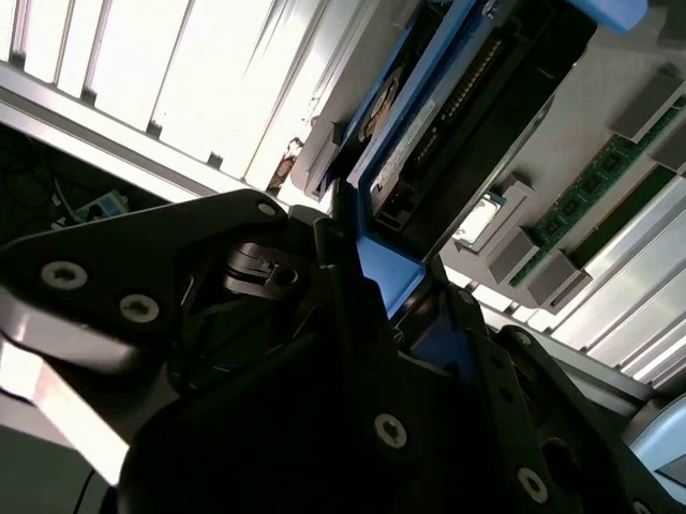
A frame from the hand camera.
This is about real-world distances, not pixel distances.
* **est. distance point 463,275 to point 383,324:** 22.5 cm
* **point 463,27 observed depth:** 12.2 cm
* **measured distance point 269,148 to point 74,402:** 21.8 cm
